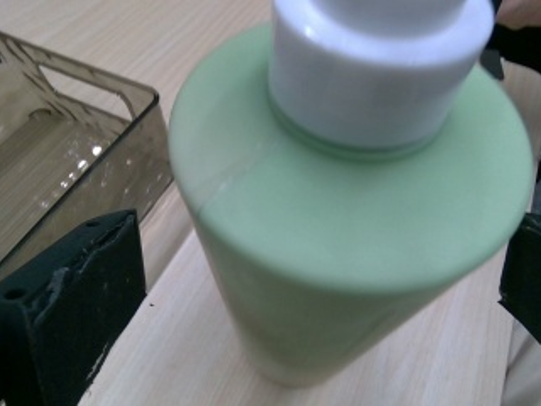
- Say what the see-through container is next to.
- A green bottle
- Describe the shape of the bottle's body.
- Cylindrical, with a rounded shoulder
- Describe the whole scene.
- A pale green bottle with a white top stands on a light wood-grain surface, seen from above at close range. A transparent brownish container sits to its left. Black gripper parts show at the left and right edges of the view.
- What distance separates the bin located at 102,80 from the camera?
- approx. 248 mm
